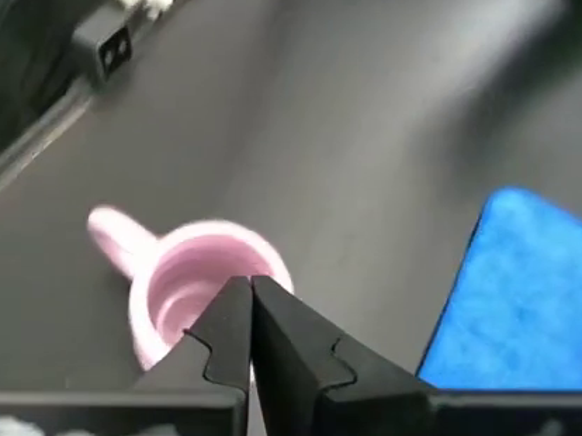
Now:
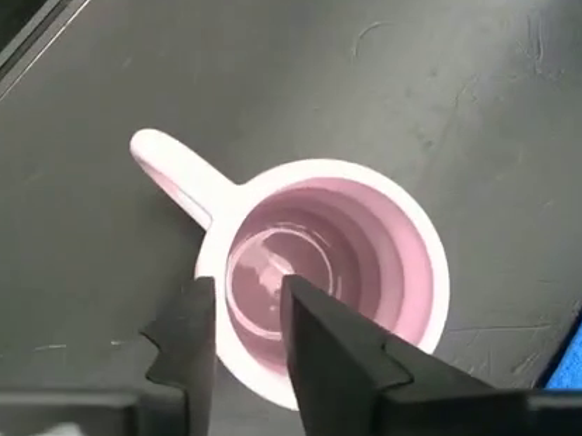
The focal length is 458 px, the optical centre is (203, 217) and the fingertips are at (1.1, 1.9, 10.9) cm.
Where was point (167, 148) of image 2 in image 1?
[114, 218]
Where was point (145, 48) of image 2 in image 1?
[102, 165]
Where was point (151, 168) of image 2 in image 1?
[99, 234]
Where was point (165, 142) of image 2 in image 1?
[112, 214]
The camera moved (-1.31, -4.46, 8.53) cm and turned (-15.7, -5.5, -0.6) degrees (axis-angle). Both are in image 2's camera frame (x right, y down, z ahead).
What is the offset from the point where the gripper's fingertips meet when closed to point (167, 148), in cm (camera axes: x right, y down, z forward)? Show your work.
In image 1: (114, 218)
Lens distortion: small
Corrected for the turn = (114, 218) rotated by (15.7, 5.5, 0.6) degrees = (157, 89)
Disparity in y = 89 - 148 = -59 px
Pixels from centre = 89 - 217 = -128 px
Depth = (focal length × move down - pixels from centre × move ahead) / disparity = (458 × (-4.46) - (-128) × 8.53) / (-59) = (-2042.68 - (-1091.84)) / (-59) = -950.84 / (-59) = 16.1 cm
Right of the camera = (x - centre x) × depth / focal length = (167 - 203) × 16.1 / 458 = -1.3 cm
Down from the camera = (y - centre y) × depth / focal length = (148 - 217) × 16.1 / 458 = -2.4 cm
From the fingertips = (right, down, depth) - fingertips = (-1.3, -2.4, 16.1) - (1.1, 1.9, 10.9) = (-2.4, -4.3, 5.2) cm
Would closing now pinch that exact spot? no
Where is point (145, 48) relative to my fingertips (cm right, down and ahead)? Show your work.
In image 1: (102, 165)
Lens distortion: small, but there's too little parallax to triangulate reliably
Depth ≈ 27.4 cm
Right of the camera = (x - centre x) × depth / focal length = (145 - 203) × 27.4 / 458 = -3.5 cm
Down from the camera = (y - centre y) × depth / focal length = (48 - 217) × 27.4 / 458 = -10.1 cm
From the fingertips = (right, down, depth) - fingertips = (-3.5, -10.1, 27.4) - (1.1, 1.9, 10.9) = (-4.6, -12.0, 16.5) cm
Would closing now pinch that exact spot? no
